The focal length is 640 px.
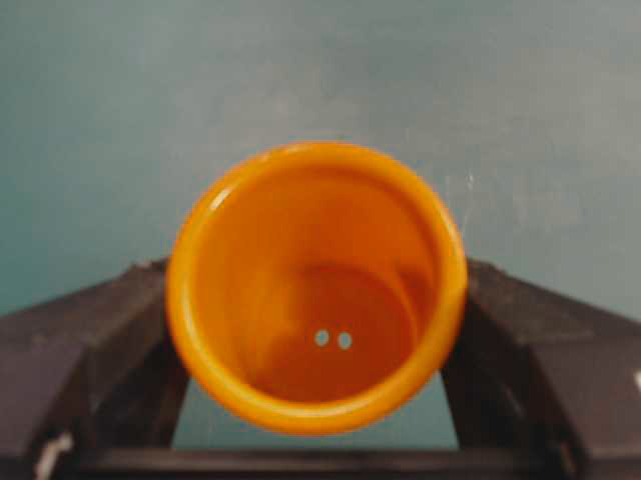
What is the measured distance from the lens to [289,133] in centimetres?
24.6

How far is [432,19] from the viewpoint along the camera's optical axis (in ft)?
0.873

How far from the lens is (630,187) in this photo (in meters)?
0.225

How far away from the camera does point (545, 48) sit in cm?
25.6

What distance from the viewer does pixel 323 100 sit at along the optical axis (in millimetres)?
252

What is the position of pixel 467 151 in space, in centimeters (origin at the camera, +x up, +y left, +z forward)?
(3.1, -5.9, 23.7)

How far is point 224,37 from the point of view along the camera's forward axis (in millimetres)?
271

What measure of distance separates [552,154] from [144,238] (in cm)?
15.2

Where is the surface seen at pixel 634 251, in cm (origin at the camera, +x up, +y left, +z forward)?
(-0.5, -11.0, 21.4)

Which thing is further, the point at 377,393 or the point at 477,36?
the point at 477,36

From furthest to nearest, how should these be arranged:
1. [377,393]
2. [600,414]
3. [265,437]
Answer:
[265,437], [377,393], [600,414]

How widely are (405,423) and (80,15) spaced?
0.222 meters

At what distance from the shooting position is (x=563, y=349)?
7.8 cm

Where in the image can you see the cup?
[315,290]

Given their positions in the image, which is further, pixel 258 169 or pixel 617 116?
pixel 617 116

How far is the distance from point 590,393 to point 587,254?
0.516 ft

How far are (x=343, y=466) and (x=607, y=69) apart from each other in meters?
0.230

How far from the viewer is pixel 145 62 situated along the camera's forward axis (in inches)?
10.59
